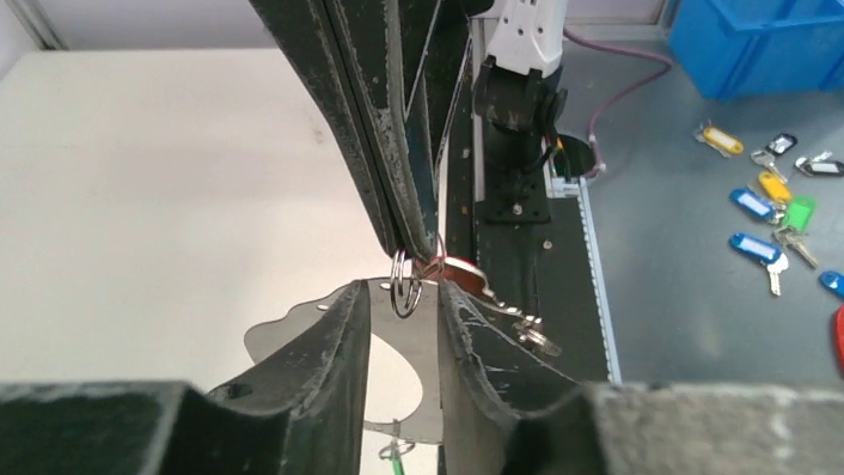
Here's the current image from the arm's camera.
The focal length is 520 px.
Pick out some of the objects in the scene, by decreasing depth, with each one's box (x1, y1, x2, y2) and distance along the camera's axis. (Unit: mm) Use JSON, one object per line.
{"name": "key with tag", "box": [695, 123, 744, 158], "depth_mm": 633}
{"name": "key with tag", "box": [764, 133, 797, 157], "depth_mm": 620}
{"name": "key with tag", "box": [758, 171, 793, 206], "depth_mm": 582}
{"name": "key with tag", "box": [729, 188, 782, 224], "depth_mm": 565}
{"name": "key with tag", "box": [779, 195, 817, 236], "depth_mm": 554}
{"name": "key with tag", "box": [773, 226, 819, 269], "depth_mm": 539}
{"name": "key with tag", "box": [729, 233, 788, 296], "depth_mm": 522}

